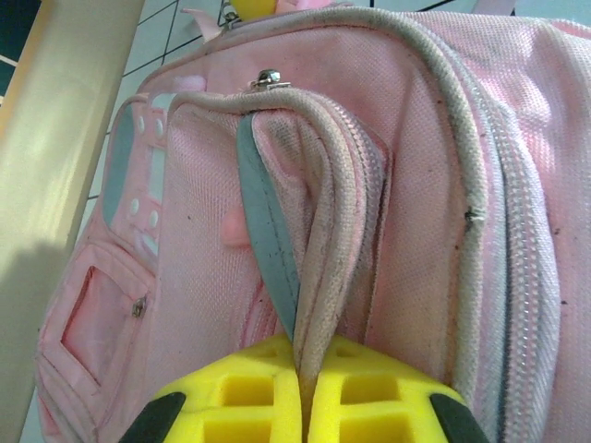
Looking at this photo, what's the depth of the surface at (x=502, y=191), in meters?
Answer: 0.077 m.
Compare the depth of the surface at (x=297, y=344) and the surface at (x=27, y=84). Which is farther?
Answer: The surface at (x=27, y=84).
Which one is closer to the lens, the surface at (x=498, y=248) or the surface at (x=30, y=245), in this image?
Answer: The surface at (x=498, y=248).
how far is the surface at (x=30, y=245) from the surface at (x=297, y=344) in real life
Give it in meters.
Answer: 0.504 m.
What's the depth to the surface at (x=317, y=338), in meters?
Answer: 0.076 m.
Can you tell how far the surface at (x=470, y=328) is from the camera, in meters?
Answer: 0.072 m.
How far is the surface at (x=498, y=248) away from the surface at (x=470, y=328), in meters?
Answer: 0.017 m.
